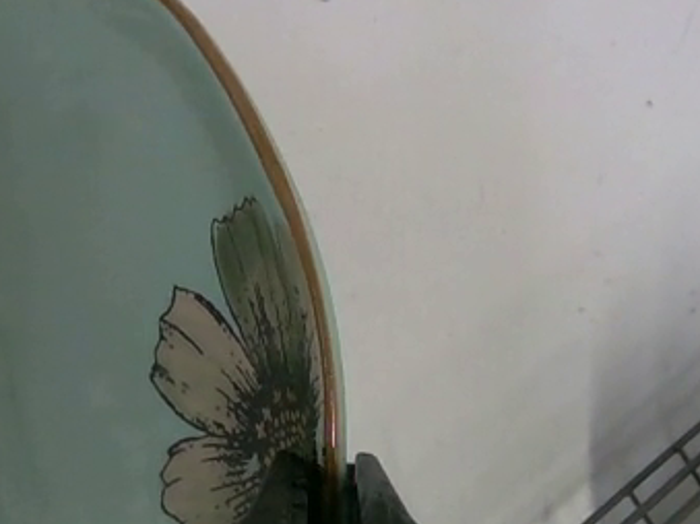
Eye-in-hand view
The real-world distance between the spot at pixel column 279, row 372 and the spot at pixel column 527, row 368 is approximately 7.8 inches.
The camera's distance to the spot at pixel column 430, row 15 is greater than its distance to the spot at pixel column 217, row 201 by 6.8 inches.
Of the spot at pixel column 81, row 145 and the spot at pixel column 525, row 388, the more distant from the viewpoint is the spot at pixel column 525, row 388.
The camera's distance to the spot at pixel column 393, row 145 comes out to 12.8 inches.
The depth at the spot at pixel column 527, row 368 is 12.9 inches.
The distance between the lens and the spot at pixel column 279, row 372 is 5.9 inches.
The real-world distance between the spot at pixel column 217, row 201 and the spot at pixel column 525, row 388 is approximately 7.8 inches.
